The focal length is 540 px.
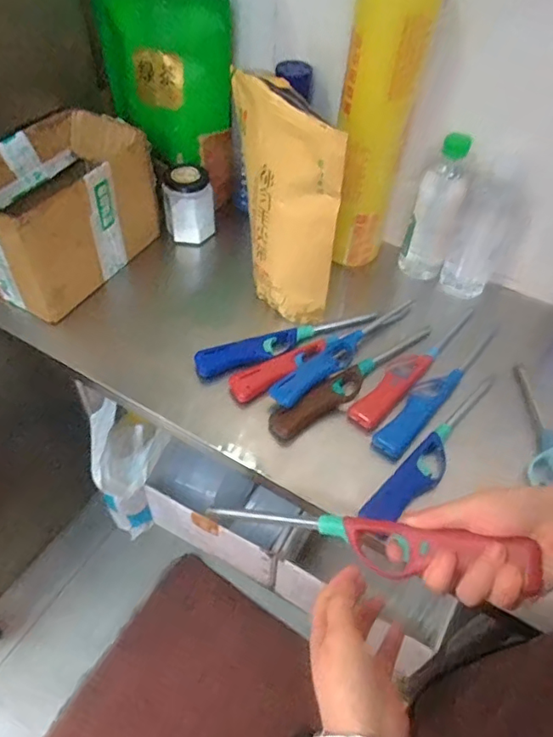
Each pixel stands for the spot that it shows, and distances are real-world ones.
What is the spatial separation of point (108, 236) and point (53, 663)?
3.172ft

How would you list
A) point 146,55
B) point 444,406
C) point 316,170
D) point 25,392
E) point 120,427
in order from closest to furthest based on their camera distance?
point 316,170, point 444,406, point 146,55, point 120,427, point 25,392

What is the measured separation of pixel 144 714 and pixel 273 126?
108.0cm

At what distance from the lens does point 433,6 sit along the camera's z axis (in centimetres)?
53.8

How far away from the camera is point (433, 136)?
2.223 ft

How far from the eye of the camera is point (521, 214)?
0.685 metres

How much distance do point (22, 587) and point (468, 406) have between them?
1.047 metres

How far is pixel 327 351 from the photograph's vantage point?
2.188ft

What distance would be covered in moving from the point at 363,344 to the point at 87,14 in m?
0.582

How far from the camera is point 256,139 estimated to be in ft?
1.885

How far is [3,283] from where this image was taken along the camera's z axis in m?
0.681

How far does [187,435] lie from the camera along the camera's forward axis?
2.035 feet

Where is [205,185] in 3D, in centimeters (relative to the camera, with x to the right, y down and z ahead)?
(-10.1, -26.1, 75.6)

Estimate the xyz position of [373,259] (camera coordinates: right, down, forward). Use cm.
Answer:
(14.5, -16.4, 79.5)

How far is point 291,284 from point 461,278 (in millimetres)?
274

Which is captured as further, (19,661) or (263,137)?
(19,661)

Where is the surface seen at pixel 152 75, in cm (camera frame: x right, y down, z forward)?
(-17.8, -42.3, 76.0)

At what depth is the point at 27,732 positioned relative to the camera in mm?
1098

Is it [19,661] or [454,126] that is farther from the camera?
[19,661]

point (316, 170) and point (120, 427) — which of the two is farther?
point (120, 427)

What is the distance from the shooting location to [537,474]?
1.905ft

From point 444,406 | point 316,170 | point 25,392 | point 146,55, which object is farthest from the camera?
point 25,392

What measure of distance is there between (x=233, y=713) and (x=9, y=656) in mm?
476
